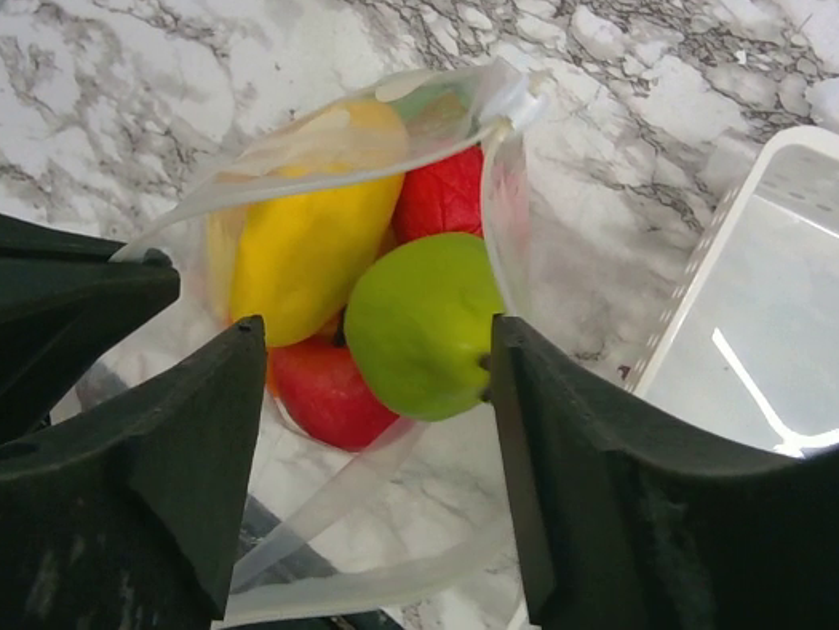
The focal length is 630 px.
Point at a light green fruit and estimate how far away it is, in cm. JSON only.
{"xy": [424, 306], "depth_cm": 21.2}
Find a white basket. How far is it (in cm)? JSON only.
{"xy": [782, 350], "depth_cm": 35.0}
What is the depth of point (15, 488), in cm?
5.2
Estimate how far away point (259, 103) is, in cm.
42.2
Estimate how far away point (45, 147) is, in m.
0.454
